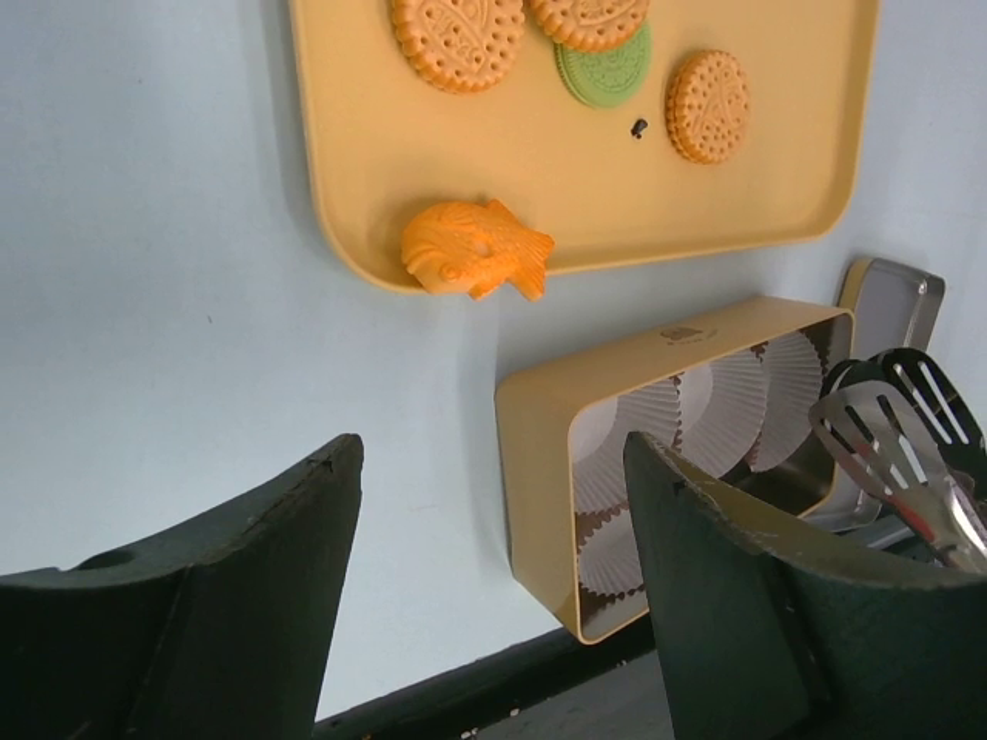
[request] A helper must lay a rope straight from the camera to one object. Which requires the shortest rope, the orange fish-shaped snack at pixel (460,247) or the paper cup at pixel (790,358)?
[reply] the orange fish-shaped snack
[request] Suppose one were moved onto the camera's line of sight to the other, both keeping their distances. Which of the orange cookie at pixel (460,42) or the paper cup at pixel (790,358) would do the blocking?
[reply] the orange cookie
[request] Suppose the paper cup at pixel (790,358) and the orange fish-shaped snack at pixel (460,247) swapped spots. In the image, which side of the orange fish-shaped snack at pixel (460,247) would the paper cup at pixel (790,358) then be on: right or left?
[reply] left
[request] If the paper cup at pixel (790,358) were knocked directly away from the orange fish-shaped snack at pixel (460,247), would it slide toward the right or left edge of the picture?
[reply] right
